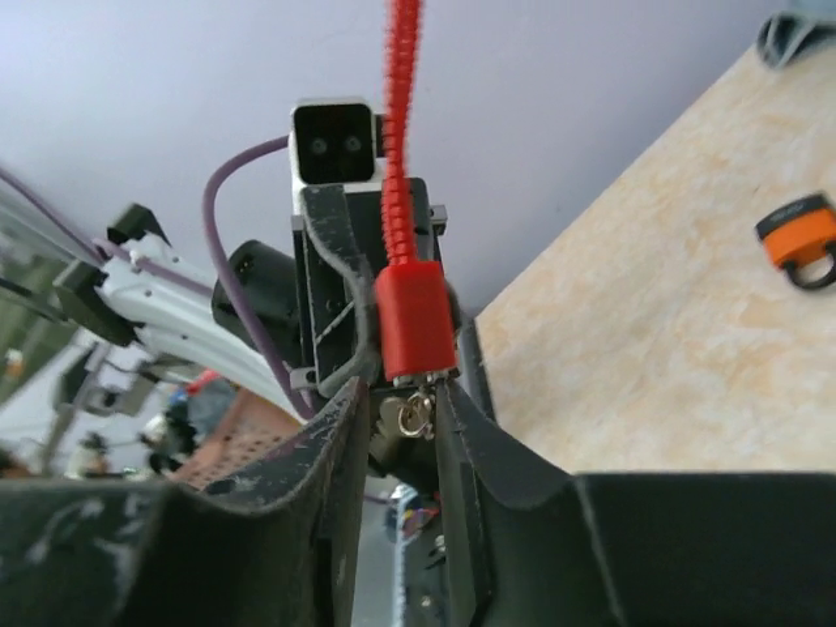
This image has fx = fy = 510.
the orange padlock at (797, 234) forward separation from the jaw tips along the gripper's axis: 0.181 m
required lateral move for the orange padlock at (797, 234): right
